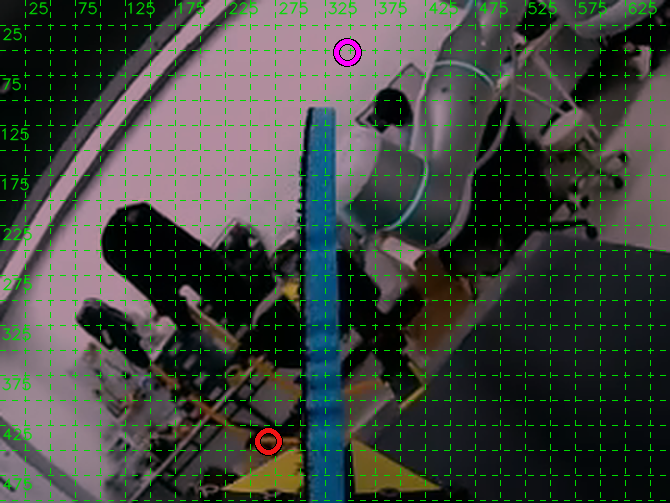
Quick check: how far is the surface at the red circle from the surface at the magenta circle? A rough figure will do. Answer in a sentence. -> The distance from the surface at the red circle to the surface at the magenta circle is 2.7m.
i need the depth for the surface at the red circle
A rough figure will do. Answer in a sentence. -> In this image, the depth of the surface at the red circle is roughly 2.8m.
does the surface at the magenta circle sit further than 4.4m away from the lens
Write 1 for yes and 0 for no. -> 0
